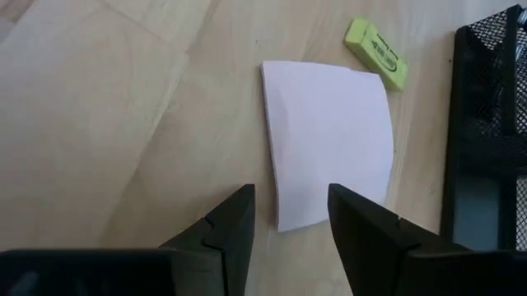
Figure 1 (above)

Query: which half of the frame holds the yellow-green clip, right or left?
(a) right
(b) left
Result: (a)
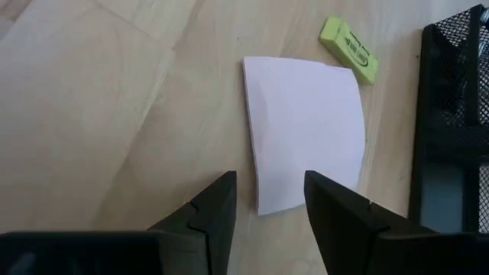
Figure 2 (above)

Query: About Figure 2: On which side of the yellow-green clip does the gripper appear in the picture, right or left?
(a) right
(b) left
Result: (b)
